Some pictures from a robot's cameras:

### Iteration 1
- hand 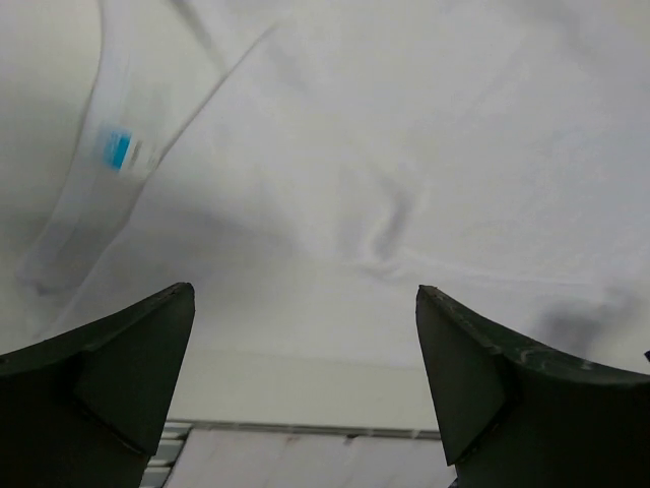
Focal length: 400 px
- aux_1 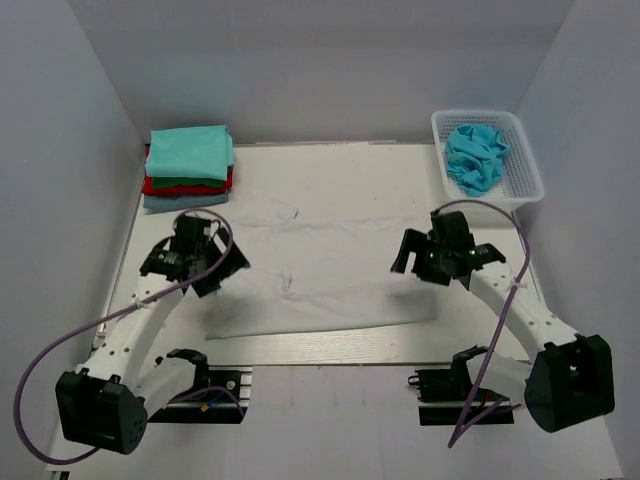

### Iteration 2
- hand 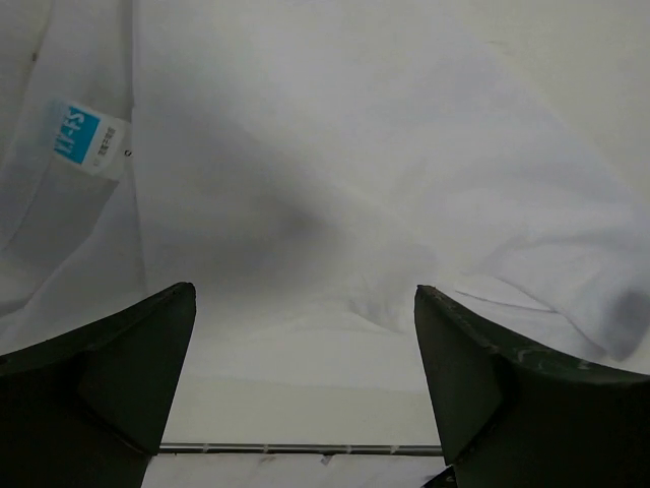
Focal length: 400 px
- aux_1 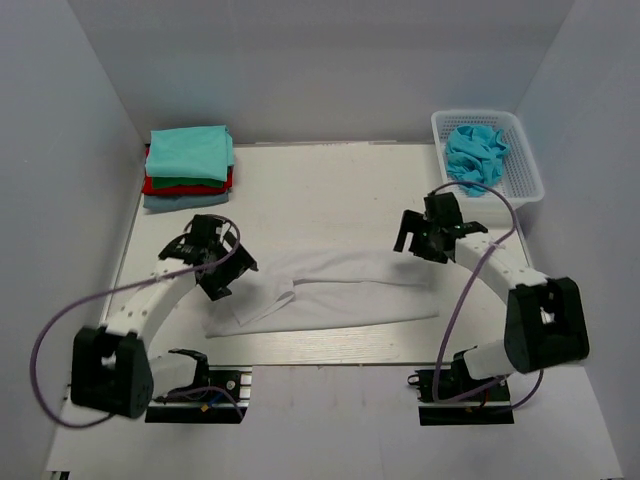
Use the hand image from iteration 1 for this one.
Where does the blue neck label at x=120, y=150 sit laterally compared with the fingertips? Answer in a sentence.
It comes to 10.0 centimeters left.

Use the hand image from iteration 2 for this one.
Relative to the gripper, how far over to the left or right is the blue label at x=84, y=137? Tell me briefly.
About 8.3 centimeters left, I think.

